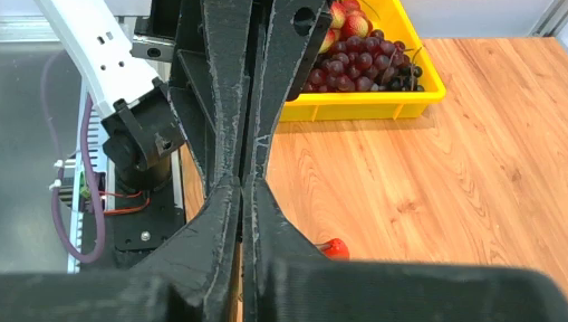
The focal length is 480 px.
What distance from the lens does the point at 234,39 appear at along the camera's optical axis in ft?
0.504

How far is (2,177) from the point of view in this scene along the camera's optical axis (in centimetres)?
54.6

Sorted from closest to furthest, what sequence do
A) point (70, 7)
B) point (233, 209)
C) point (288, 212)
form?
1. point (233, 209)
2. point (70, 7)
3. point (288, 212)

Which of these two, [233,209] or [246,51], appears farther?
[246,51]

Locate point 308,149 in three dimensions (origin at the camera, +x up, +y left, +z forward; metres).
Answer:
(0.017, -0.032, 0.661)

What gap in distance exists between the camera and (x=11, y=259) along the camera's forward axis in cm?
49.5

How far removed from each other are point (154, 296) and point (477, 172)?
0.710 metres

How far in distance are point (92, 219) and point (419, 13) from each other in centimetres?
66.0

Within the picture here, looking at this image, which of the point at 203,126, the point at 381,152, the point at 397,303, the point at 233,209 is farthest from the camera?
the point at 381,152

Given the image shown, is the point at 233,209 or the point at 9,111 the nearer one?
the point at 233,209

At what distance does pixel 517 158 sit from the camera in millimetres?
720

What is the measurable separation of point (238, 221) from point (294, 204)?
500mm

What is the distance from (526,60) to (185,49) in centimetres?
82.5

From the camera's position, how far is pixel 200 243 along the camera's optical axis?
9.2 cm

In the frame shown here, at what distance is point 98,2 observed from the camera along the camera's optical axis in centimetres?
44.5

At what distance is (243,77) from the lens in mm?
157

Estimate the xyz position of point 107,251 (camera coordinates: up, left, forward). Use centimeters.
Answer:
(-10.0, 19.6, 52.2)

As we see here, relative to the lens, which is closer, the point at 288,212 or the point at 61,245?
the point at 61,245

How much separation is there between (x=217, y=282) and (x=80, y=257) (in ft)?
1.597

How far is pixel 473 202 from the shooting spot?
65.8 centimetres

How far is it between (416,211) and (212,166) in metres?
0.498

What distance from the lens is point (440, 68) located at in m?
0.810

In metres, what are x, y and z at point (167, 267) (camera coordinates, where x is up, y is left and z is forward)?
(-0.018, 0.019, 0.079)
